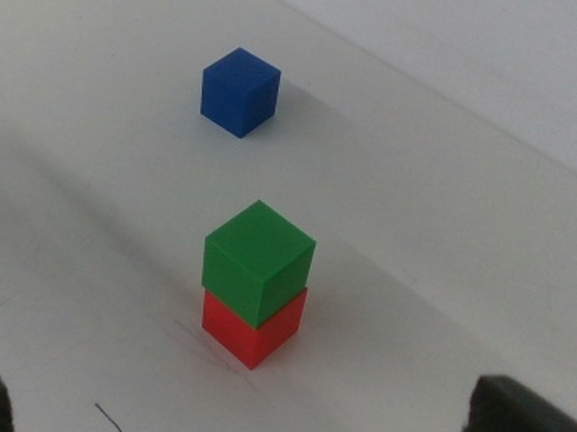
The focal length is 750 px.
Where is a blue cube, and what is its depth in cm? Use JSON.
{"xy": [240, 94], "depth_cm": 65.3}
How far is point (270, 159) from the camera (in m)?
0.662
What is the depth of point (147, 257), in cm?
59.0
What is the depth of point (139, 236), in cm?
60.2
